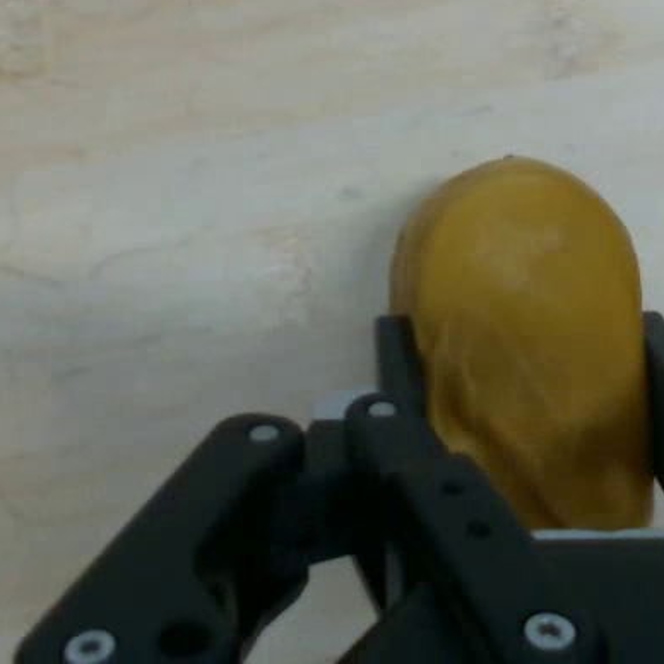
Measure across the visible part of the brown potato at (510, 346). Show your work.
Physical span ≈ 3.8 cm
Edge pixels: (419, 352), (643, 338)
Span in pixels = √((643 − 419)² + (352 − 338)²) = 224 px
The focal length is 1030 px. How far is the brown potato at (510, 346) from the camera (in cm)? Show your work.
Distance = focal length × physical span / span in pixels = 1030 × 3.8 / 224 = 17.5 cm
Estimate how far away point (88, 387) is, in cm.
23.8
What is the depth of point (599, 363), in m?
0.174
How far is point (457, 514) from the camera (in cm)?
11.3
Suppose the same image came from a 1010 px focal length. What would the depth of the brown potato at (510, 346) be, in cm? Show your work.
Distance = focal length × physical span / span in pixels = 1010 × 3.8 / 224 = 17.1 cm
